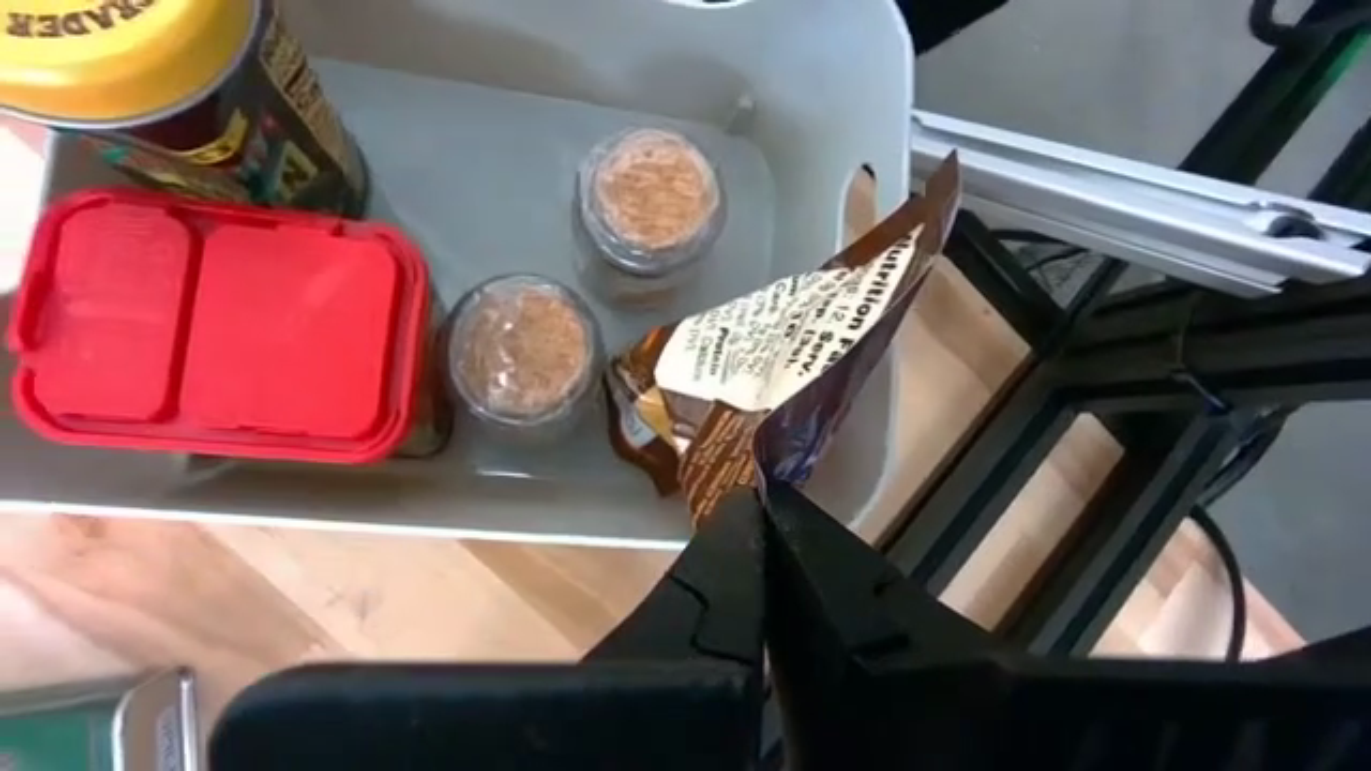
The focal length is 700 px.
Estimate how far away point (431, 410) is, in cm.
16.2
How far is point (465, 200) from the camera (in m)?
0.22
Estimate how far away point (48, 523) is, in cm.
18.9
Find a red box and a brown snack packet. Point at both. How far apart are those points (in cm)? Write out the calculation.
Red box: pixel (221, 322), depth ≈ 12.5 cm
Brown snack packet: pixel (735, 384), depth ≈ 13.0 cm
Offset in the image plane ≈ 9.4 cm
Depth offset = 13.0 - 12.5 = 0.5 cm
Total distance = √(offset in the image plane² + depth offset²) = √(9.4² + 0.5²) = 9.4 cm
